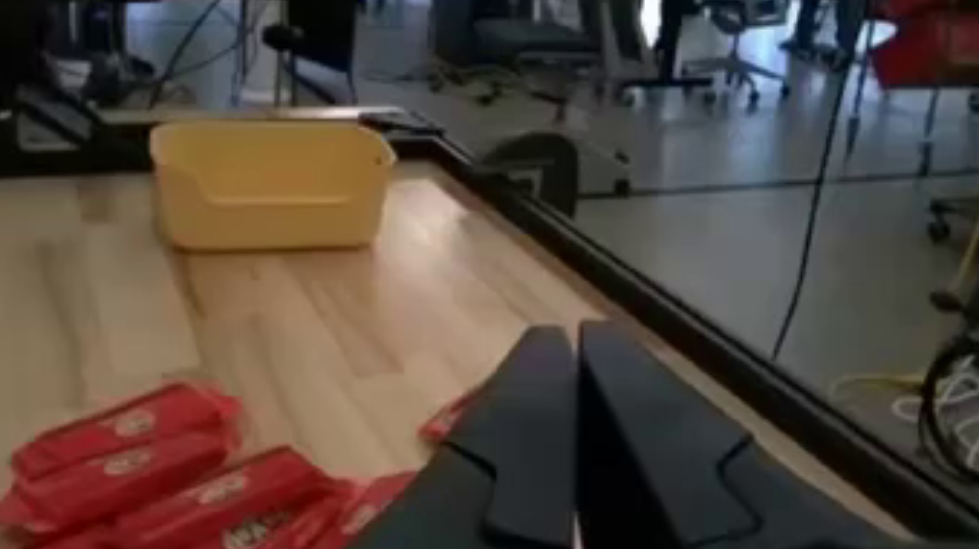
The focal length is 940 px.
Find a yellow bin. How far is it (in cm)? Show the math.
Position in the image: (267, 183)
Endpoints: (157, 186), (385, 186)
Span in the image = 385 − 157 = 228 px
Physical span ≈ 13.8 cm
Distance from the camera = focal length × physical span / span in the image = 940 × 13.8 / 228 = 56.9 cm
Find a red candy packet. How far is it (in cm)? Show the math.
Position in the image: (177, 411)
Endpoints: (27, 443), (238, 410)
Span in the image = √((238 − 27)² + (443 − 410)²) = 214 px
Physical span ≈ 8.4 cm
Distance from the camera = focal length × physical span / span in the image = 940 × 8.4 / 214 = 36.9 cm
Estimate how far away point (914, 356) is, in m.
2.46
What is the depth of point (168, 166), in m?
0.56
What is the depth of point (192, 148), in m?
0.59
